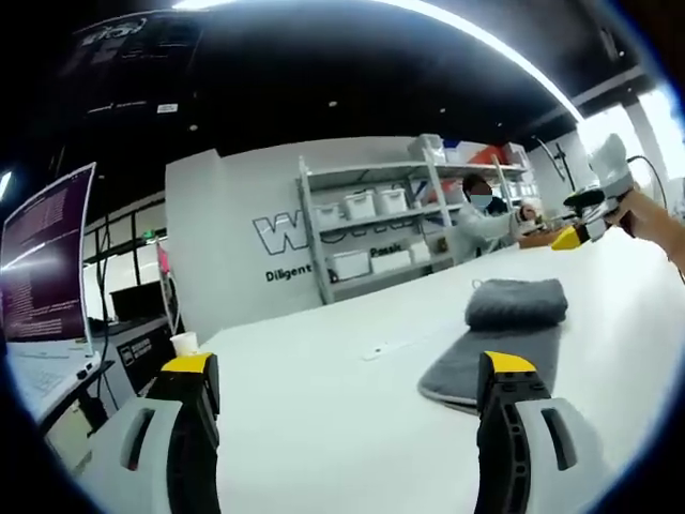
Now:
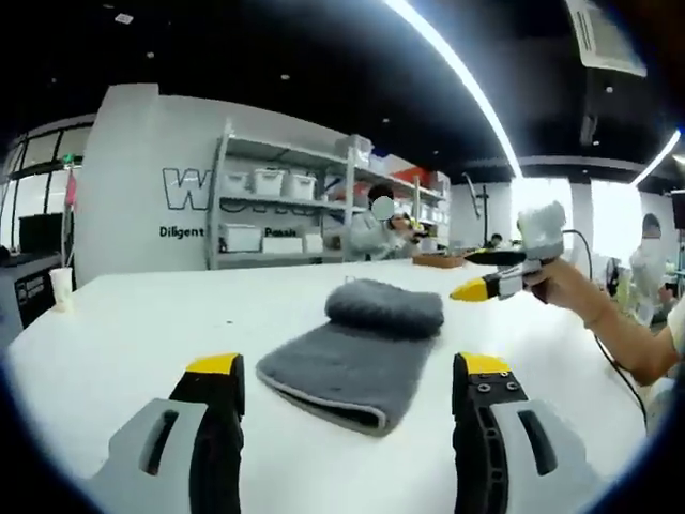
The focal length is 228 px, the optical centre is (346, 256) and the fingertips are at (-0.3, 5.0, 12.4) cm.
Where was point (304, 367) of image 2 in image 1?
[462, 377]
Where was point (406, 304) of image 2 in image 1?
[534, 296]
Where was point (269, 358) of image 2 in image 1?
[428, 375]
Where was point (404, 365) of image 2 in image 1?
[542, 356]
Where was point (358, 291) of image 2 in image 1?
[489, 294]
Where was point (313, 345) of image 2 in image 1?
[463, 355]
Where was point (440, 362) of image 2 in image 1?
[571, 346]
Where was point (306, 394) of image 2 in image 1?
[472, 400]
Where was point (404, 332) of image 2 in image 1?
[536, 324]
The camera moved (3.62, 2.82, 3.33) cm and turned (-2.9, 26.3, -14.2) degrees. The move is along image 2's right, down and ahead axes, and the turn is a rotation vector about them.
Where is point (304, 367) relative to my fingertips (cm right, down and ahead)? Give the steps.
In image 1: (462, 377)
Lens distortion: too large to triangulate
Depth by eye ~ 22.0 cm
Right of the camera ~ -4.5 cm
Down from the camera ~ 11.9 cm
Offset = (right, down, depth) - fingertips = (-4.5, 11.9, 22.0) - (-0.3, 5.0, 12.4) = (-4.2, 6.9, 9.6) cm
Between the fingers? no
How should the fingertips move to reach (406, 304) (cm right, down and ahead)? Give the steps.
In image 1: (534, 296)
Lens distortion: too large to triangulate
Depth by eye ~ 31.5 cm
Right of the camera ~ 8.6 cm
Down from the camera ~ 7.0 cm
Offset = (right, down, depth) - fingertips = (8.6, 7.0, 31.5) - (-0.3, 5.0, 12.4) = (8.9, 2.0, 19.1) cm
Between the fingers? no
